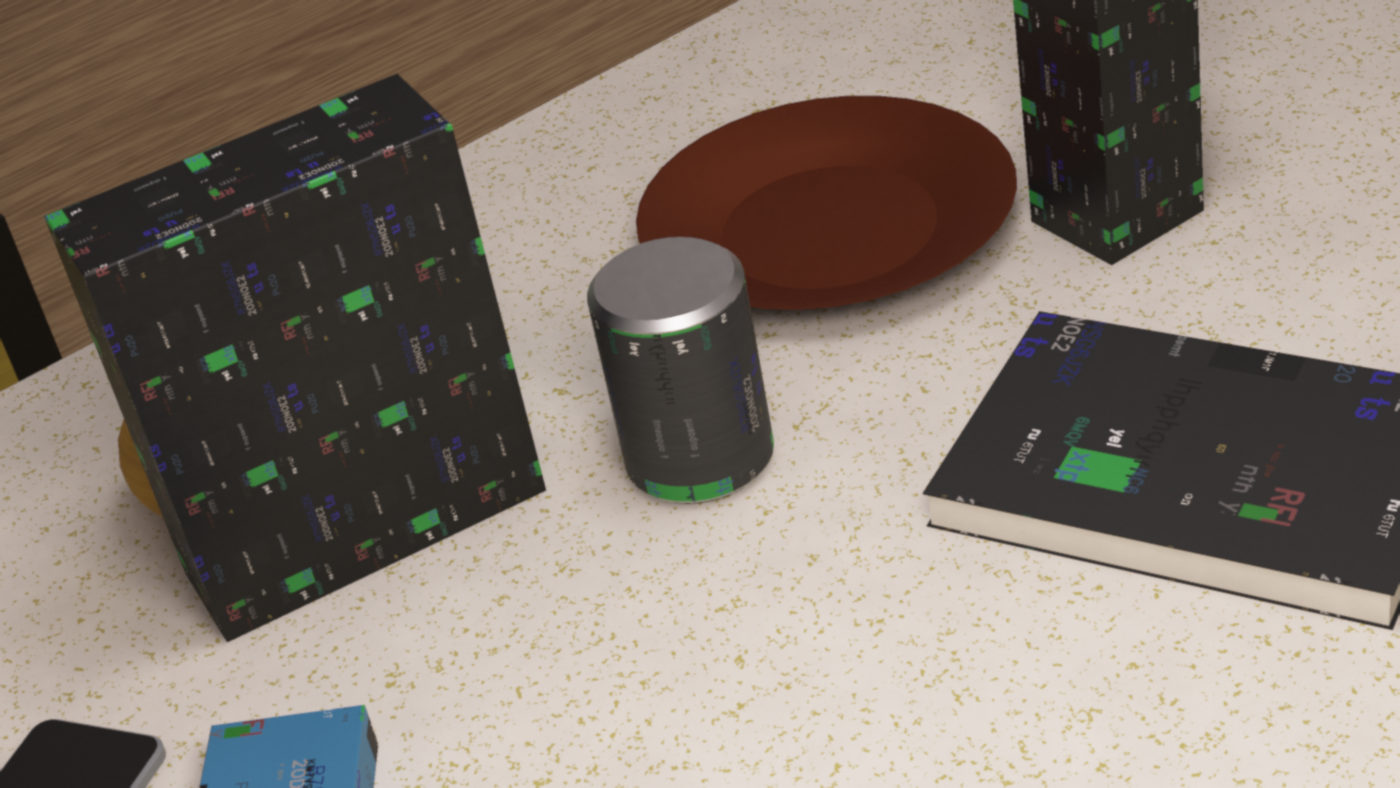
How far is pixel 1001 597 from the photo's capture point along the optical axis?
3.337ft

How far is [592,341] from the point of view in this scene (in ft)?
4.003

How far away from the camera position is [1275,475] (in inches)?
40.20

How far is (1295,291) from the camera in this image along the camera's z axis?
1.158 metres

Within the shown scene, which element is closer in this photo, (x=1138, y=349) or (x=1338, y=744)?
(x=1338, y=744)

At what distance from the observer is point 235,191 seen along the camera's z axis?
3.220ft

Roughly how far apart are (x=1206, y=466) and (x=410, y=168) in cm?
37.9

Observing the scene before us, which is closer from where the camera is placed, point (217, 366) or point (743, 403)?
point (217, 366)

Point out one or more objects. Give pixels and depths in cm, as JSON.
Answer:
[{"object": "can", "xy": [682, 369], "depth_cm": 104.7}]

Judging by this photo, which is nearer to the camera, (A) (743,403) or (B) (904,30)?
(A) (743,403)

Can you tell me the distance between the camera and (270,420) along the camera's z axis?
40.39 inches

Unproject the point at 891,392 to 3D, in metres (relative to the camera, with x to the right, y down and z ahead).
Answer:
(0.096, -0.001, 1.145)

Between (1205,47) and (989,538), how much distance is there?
445 mm

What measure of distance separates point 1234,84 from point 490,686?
0.588 meters

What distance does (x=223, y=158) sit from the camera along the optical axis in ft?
3.300

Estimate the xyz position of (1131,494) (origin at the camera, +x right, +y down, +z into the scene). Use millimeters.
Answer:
(193, 45, 1026)

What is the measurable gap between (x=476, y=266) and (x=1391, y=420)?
0.420 m

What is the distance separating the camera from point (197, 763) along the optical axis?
101.4 centimetres
